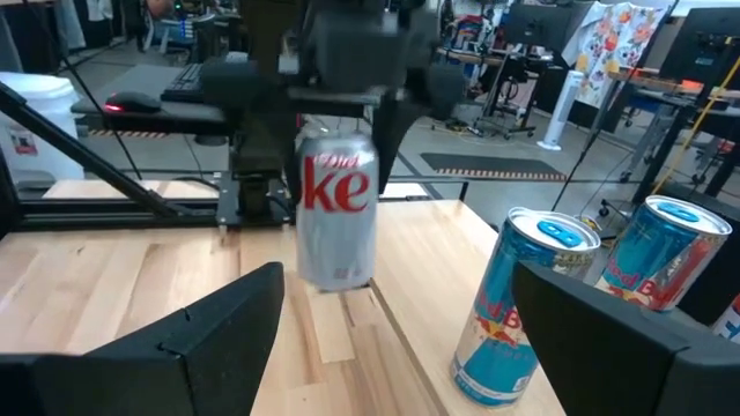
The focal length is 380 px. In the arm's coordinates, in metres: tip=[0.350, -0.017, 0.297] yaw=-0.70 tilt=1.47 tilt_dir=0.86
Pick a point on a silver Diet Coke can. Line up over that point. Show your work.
Silver Diet Coke can: at (335, 208)
Spot straight below the gripper: below the picture
Error right in the picture ≈ -0.027 m
Error up in the picture ≈ 0.161 m
Picture right, in the arm's axes = (cos(yaw), sin(yaw)) = (cos(-0.70), sin(-0.70)) = (0.765, -0.644)
Picture up, in the arm's axes = (-sin(yaw), cos(yaw)) = (0.644, 0.765)
Move = error right × picture right + error up × picture up = -0.027 × (0.765, -0.644) + 0.161 × (0.644, 0.765) = (0.083, 0.141) m
New position = tip + move = (0.350, -0.017) + (0.083, 0.141) = (0.433, 0.124) m
Distance to move = √(0.083² + 0.141²) = 0.164 m
Lined up before moving (within 0.02 m)? 0.164 ≥ 0.02, so no
